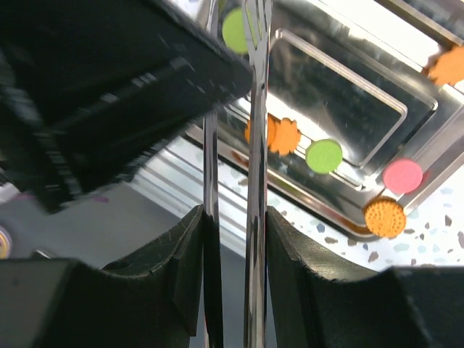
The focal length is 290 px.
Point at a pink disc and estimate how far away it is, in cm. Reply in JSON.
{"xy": [403, 174], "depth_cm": 34.8}
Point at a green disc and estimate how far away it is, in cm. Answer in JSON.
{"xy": [324, 156], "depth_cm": 35.7}
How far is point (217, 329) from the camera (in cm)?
11.7
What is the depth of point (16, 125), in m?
0.064
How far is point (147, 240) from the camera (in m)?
0.481
